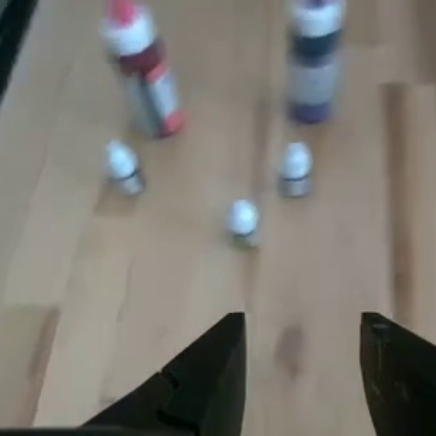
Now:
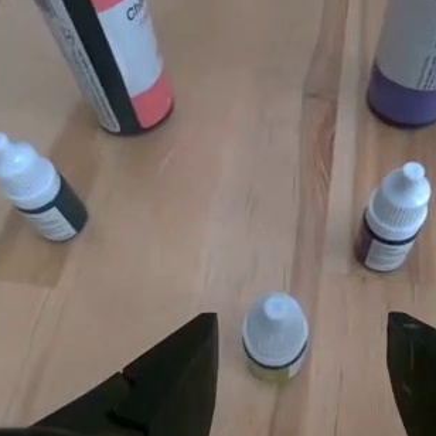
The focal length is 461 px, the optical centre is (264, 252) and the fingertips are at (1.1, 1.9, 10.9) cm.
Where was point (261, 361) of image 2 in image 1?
[235, 231]
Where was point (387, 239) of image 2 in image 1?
[291, 179]
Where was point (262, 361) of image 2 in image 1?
[236, 231]
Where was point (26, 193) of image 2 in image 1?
[120, 170]
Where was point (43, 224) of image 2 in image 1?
[125, 186]
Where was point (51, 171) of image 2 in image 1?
[132, 159]
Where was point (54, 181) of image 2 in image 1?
[133, 165]
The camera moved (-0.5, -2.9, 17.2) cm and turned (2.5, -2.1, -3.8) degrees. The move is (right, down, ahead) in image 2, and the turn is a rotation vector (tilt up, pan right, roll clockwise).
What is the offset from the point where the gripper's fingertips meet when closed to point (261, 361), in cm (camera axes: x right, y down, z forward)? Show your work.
In image 1: (235, 231)
Lens distortion: small
Without the rotation = (235, 231) rotated by (-2.5, 2.1, 3.8) degrees = (253, 250)
Parallax in y = 250 - 361 = -111 px
Pixels from centre = 250 - 252 = -2 px
Depth = (focal length * move down - pixels from centre * move ahead) / parallax = (461 * (-2.9) - (-2) * 17.2) / (-111) = (-1336.9 - (-34.4)) / (-111) = -1302.5 / (-111) = 11.7 cm
Right of the camera = (x - centre x) * depth / focal length = (261 - 264) * 11.7 / 461 = -0.1 cm
Down from the camera = (y - centre y) * depth / focal length = (361 - 252) * 11.7 / 461 = 2.8 cm
From the fingertips = (right, down, depth) - fingertips = (-0.1, 2.8, 11.7) - (1.1, 1.9, 10.9) = (-1.2, 0.9, 0.8) cm
Between the fingers? maybe
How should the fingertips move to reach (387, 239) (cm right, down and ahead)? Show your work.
In image 1: (291, 179)
Lens distortion: small
Without the rotation = (291, 179) rotated by (-2.5, 2.1, 3.8) degrees = (312, 202)
Parallax in x = 312 - 387 = -75 px
Pixels from centre = 312 - 264 = 48 px
Depth = (focal length * move right - pixels from centre * move ahead) / parallax = (461 * (-0.5) - 48 * 17.2) / (-75) = (-230.5 - 825.6) / (-75) = -1056.1 / (-75) = 14.1 cm
Right of the camera = (x - centre x) * depth / focal length = (387 - 264) * 14.1 / 461 = 3.8 cm
Down from the camera = (y - centre y) * depth / focal length = (239 - 252) * 14.1 / 461 = -0.4 cm
From the fingertips = (right, down, depth) - fingertips = (3.8, -0.4, 14.1) - (1.1, 1.9, 10.9) = (2.7, -2.3, 3.2) cm
Between the fingers? no
